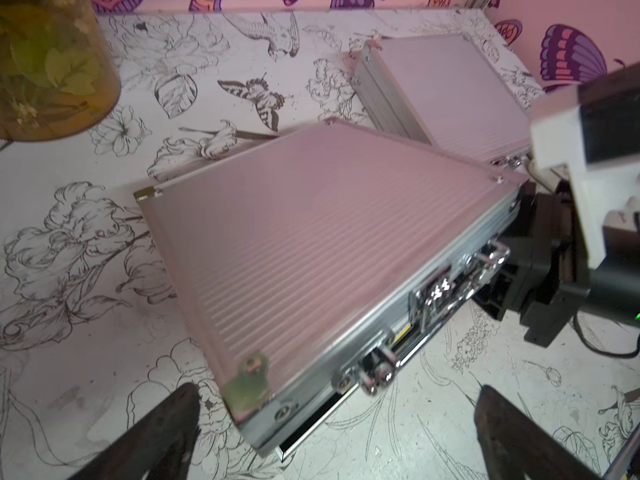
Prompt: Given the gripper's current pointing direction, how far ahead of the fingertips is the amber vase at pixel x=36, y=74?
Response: approx. 8.4 inches

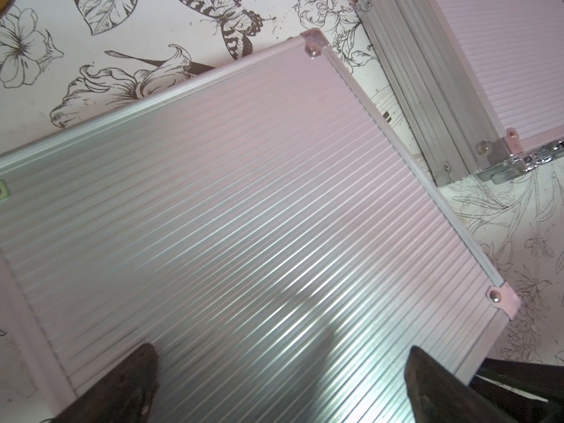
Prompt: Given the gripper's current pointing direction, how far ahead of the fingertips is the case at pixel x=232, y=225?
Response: approx. 1.7 inches

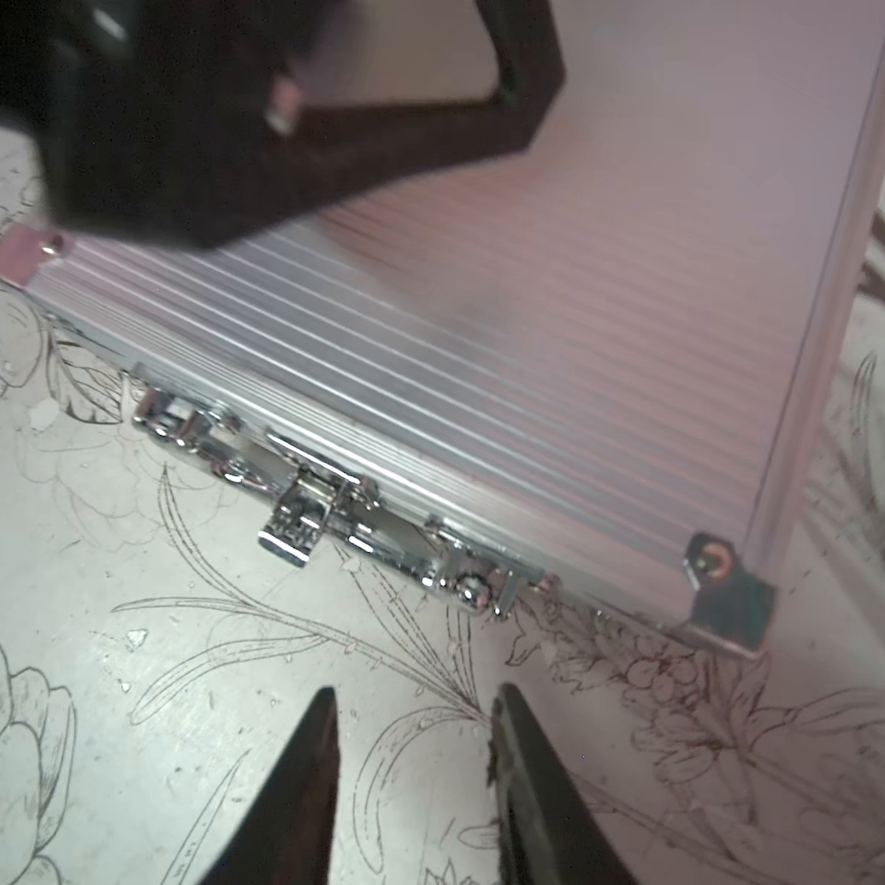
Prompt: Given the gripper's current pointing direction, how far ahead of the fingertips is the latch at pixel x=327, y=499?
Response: approx. 1.9 inches

